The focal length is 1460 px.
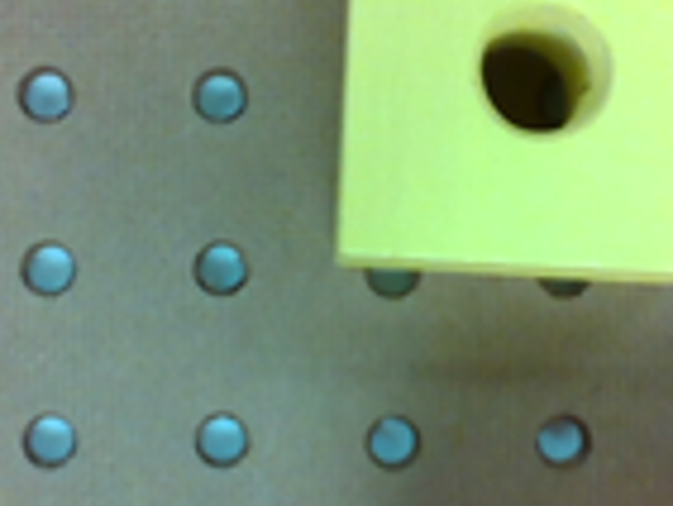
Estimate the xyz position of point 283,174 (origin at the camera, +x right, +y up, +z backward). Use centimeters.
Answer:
(-0.8, 1.2, -21.6)

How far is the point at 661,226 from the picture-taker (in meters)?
0.185

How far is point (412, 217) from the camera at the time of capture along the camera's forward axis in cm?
18.4

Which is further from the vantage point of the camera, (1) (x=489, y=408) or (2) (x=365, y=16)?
(1) (x=489, y=408)

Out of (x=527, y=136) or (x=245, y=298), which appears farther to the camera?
(x=245, y=298)

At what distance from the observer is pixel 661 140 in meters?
0.185

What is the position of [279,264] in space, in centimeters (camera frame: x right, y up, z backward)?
(-0.8, -0.2, -21.5)

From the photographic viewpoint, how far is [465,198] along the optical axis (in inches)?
7.27

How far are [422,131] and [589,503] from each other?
66 mm

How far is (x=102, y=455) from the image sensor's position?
0.214 m

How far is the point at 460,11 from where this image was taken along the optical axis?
185 mm

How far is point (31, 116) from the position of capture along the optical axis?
216 millimetres

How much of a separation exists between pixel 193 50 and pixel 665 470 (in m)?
0.093

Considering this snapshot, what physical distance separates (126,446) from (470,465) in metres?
0.051

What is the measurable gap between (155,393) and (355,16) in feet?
0.214

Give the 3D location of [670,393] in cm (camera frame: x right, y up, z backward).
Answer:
(4.9, -2.1, -21.6)

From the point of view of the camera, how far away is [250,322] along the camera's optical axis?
21.5 centimetres

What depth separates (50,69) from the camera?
0.216 metres

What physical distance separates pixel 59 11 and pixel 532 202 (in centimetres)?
7.8

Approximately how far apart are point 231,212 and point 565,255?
5.4 centimetres
